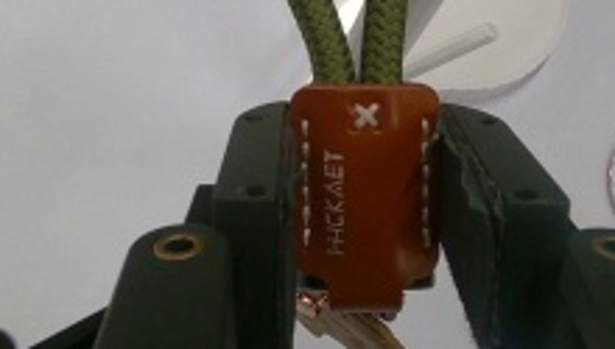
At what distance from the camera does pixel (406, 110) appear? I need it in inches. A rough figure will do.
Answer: Approx. 4 in
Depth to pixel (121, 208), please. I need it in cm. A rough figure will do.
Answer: Approx. 28 cm
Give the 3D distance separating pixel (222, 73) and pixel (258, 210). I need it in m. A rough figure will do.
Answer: Approx. 0.24 m
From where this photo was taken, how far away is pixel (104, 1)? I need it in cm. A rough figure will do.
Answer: Approx. 31 cm
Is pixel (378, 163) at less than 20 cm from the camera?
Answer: Yes
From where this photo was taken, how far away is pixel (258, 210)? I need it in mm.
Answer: Approx. 76 mm
